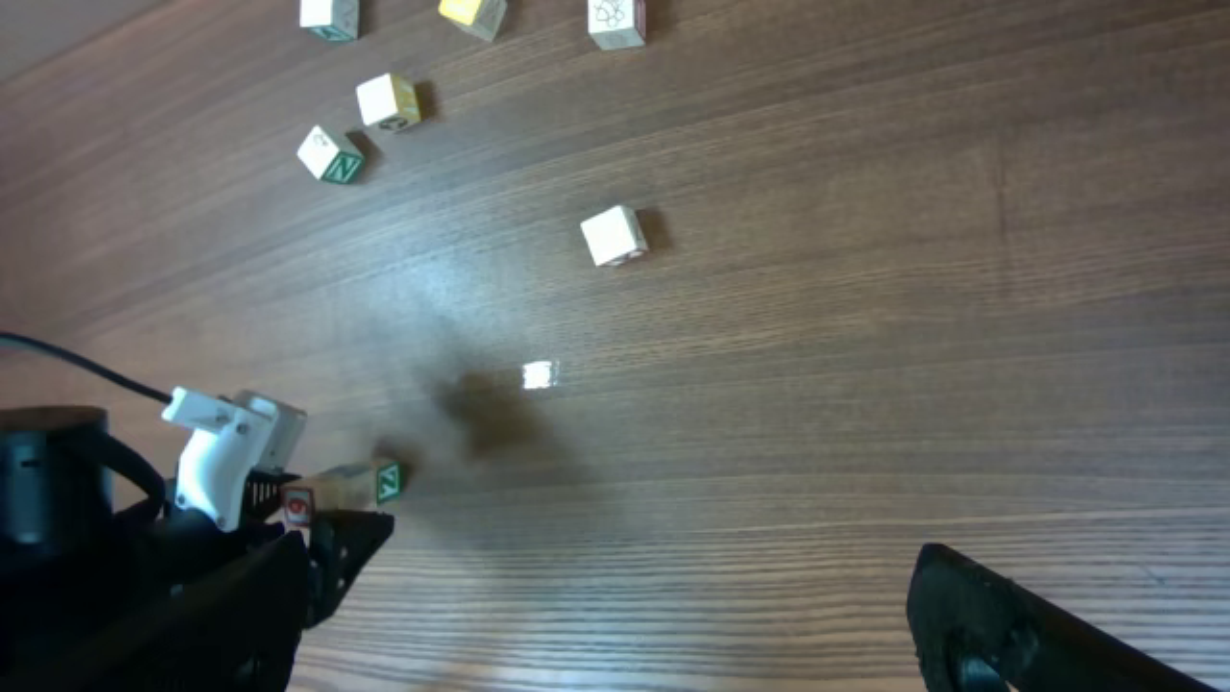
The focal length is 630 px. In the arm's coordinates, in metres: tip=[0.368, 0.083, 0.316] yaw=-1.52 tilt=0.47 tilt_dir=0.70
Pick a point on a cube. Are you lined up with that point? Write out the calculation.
Cube: at (612, 229)
Going straight down, the gripper lands at: (758, 372)
Offset right in the image ~ -0.091 m
Offset up in the image ~ 0.092 m
Image right, in the arm's axes = (cos(yaw), sin(yaw)) = (cos(-1.52), sin(-1.52)) = (0.051, -0.999)
Image up, in the arm's axes = (-sin(yaw), cos(yaw)) = (0.999, 0.051)
Move = offset right * image right + offset up * image up = -0.091 * (0.051, -0.999) + 0.092 * (0.999, 0.051) = (0.087, 0.096) m
Goal = tip + move = (0.368, 0.083) + (0.087, 0.096) = (0.455, 0.179) m
Length of the move = sqrt(0.087**2 + 0.096**2) = 0.130 m
Lined up (within 0.02 m)? 0.130 >= 0.02, so no
